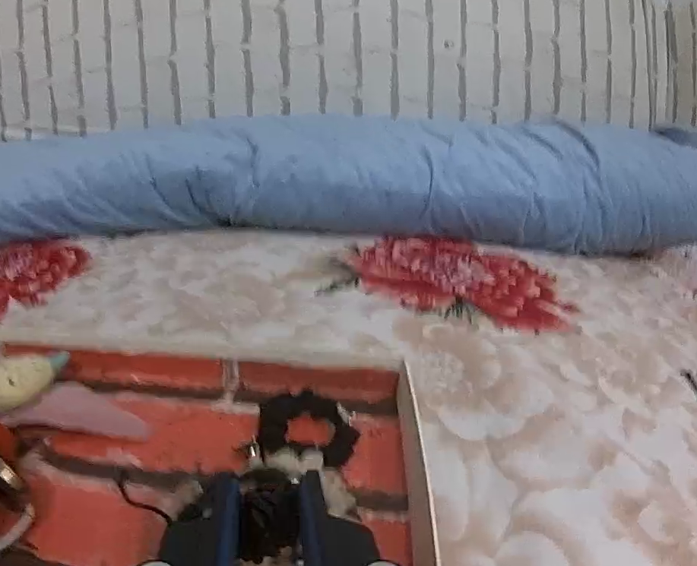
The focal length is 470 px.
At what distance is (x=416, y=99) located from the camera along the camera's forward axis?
3.323 ft

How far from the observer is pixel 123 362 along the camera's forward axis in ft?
1.022

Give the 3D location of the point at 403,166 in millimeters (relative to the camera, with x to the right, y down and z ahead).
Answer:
(81, -167, 656)

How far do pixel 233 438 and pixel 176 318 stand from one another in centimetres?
17.4

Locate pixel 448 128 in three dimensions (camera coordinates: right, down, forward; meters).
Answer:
(0.177, -0.267, 0.764)

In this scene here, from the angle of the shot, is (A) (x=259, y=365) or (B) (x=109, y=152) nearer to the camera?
(A) (x=259, y=365)

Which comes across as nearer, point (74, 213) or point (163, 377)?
point (163, 377)

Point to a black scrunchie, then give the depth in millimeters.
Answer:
(307, 434), 273 millimeters

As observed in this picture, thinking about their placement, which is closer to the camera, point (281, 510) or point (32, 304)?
point (281, 510)

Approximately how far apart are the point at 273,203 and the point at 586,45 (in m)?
0.937

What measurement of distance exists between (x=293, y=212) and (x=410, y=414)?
0.420m

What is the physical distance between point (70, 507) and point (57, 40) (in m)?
1.125

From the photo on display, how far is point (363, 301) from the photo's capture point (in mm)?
454

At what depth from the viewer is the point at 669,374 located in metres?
0.373

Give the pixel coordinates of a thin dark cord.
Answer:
[130, 501]

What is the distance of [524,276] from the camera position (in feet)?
1.832

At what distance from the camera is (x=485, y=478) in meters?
0.251

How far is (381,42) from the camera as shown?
95.8cm

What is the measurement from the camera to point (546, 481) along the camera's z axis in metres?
0.244
